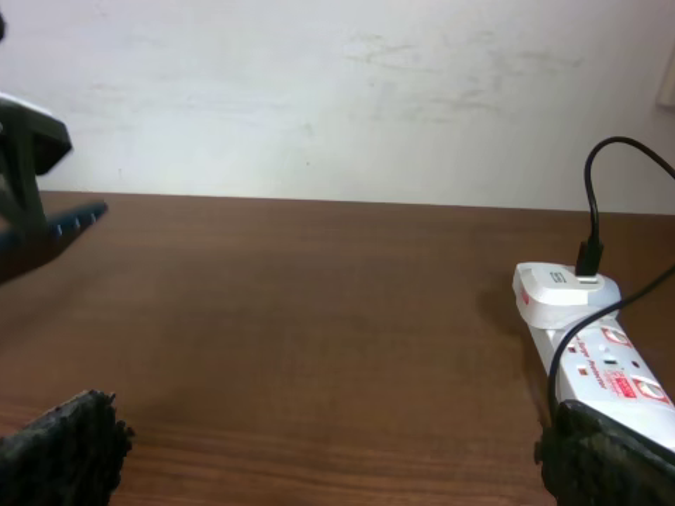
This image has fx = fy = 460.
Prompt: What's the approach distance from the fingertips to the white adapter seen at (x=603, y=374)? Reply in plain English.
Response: Only counting the approach direction, the white adapter seen at (x=603, y=374) is forward of the fingertip plane by 173 mm.

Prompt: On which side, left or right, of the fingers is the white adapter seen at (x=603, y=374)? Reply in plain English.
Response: Relative to the gripper, the white adapter seen at (x=603, y=374) is on the right.

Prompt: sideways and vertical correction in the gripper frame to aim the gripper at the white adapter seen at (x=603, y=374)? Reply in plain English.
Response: The sideways and vertical offset from the gripper's axis to the white adapter seen at (x=603, y=374) is 179 mm to the right and 131 mm down.

